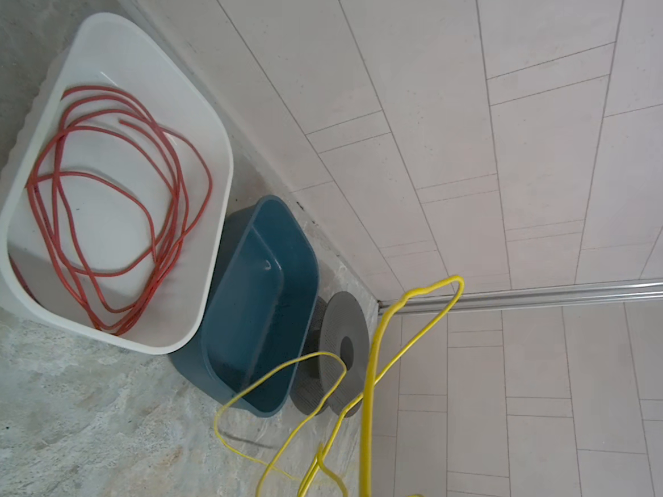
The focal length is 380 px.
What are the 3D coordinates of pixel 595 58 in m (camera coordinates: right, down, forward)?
(0.296, -0.194, 0.439)

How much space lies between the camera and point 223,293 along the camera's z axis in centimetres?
48.6

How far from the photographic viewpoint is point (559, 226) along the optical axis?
67.9 centimetres

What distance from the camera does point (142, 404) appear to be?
0.367m

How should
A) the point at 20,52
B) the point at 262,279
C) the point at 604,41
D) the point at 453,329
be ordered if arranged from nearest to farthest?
the point at 20,52 < the point at 604,41 < the point at 262,279 < the point at 453,329

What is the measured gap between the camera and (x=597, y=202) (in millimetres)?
616

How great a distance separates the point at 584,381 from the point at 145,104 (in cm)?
89.5

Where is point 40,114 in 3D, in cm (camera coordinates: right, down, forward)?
(-19.0, -8.0, 27.7)

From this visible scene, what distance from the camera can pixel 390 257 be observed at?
2.779 ft

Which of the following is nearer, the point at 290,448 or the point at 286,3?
the point at 286,3

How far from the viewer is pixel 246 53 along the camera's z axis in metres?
0.502

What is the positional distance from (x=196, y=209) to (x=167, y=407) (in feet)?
0.647

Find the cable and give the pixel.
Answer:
(366, 416)

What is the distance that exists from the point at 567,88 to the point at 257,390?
517mm

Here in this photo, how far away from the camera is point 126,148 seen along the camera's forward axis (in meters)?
0.399

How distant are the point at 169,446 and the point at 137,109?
1.049 ft

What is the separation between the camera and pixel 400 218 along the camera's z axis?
726 millimetres

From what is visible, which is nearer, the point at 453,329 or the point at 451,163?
the point at 451,163
